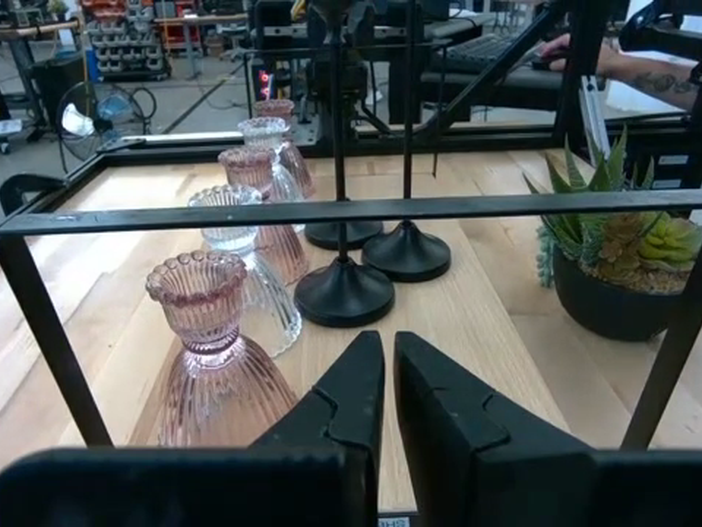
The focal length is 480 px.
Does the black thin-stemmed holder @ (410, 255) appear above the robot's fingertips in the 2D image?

Yes.

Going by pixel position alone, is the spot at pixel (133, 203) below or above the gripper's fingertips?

Above.

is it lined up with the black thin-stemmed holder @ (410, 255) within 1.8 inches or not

No.

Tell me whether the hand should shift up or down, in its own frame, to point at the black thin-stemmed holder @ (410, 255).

Down.

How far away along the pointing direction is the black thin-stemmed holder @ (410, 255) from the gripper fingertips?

~31.1 centimeters.

